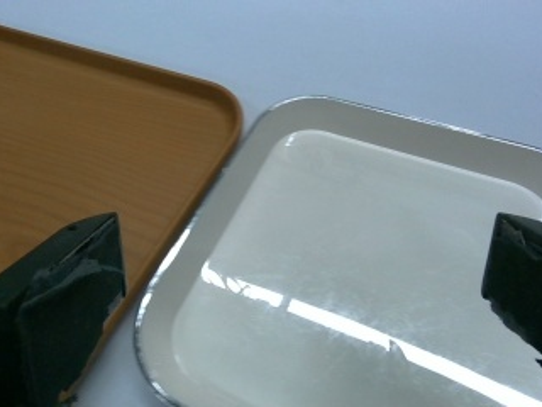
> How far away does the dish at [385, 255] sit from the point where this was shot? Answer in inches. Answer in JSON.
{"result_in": 6.3}
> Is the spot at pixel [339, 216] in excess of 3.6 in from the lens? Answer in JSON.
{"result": true}
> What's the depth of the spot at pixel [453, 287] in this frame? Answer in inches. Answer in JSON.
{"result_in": 5.9}
